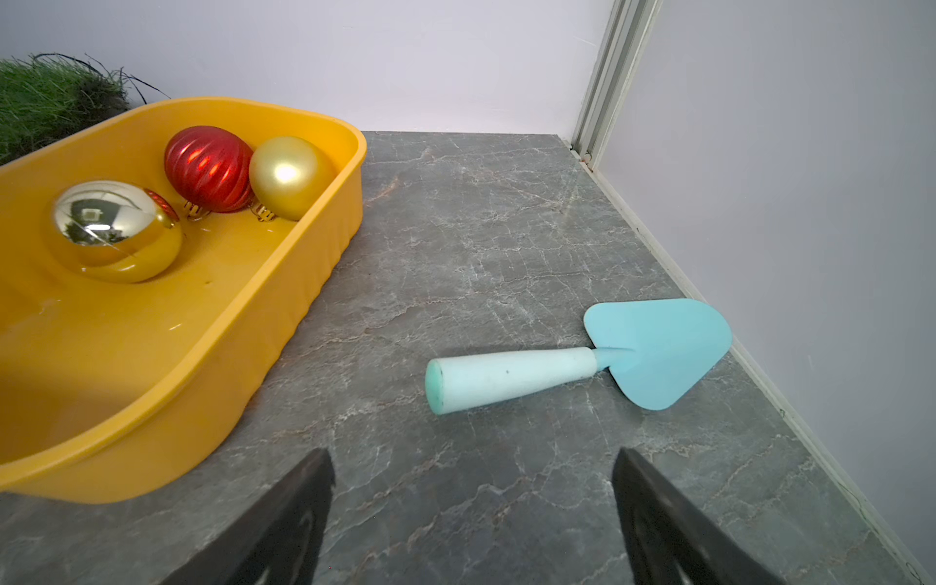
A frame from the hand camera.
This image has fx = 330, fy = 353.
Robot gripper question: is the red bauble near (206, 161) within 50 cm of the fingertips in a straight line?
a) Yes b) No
a
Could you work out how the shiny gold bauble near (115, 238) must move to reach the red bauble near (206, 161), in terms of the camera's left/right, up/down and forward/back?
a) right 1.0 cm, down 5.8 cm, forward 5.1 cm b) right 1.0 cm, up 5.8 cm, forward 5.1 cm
b
